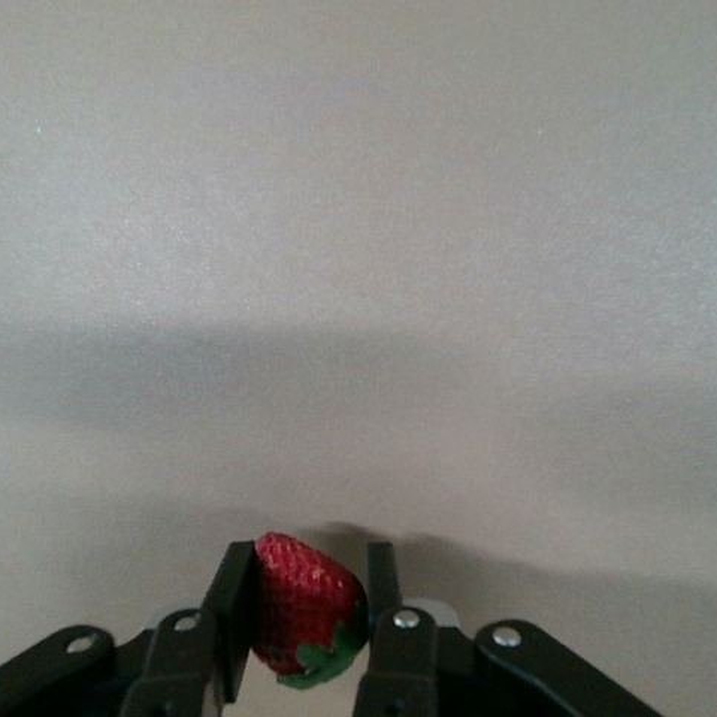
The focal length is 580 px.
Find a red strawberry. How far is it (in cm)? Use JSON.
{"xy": [312, 626], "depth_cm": 13.4}
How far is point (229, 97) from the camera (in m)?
0.172
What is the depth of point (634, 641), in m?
0.156
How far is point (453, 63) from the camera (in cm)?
15.8
